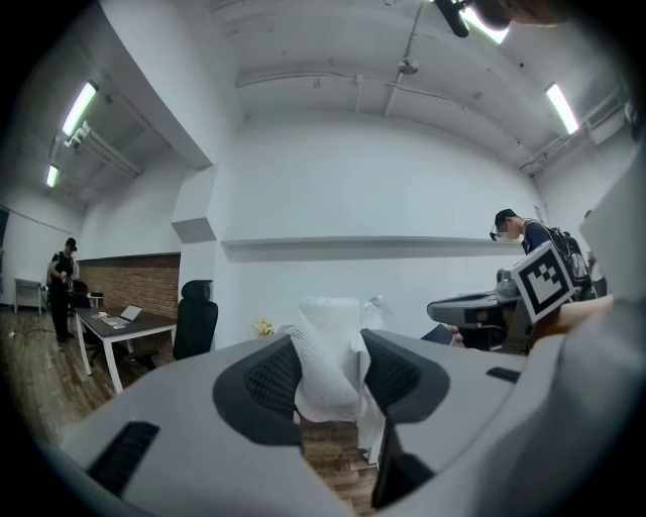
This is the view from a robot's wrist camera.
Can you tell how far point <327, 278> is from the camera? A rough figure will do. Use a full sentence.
Measured from the camera, point <327, 278> is 120 cm away.

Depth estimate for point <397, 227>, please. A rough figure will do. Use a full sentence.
Point <397, 227> appears at a camera distance of 110 cm.

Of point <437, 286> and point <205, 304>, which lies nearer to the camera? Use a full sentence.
Out of point <437, 286> and point <205, 304>, closest to the camera is point <205, 304>.

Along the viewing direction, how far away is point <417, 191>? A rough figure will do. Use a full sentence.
The estimated depth of point <417, 191> from the camera is 116 cm.

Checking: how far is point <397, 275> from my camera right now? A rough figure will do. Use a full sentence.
The distance between the lens and point <397, 275> is 121 cm.

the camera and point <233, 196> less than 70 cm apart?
no

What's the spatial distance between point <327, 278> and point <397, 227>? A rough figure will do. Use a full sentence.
Taking depth into account, point <327, 278> and point <397, 227> are 67 cm apart.

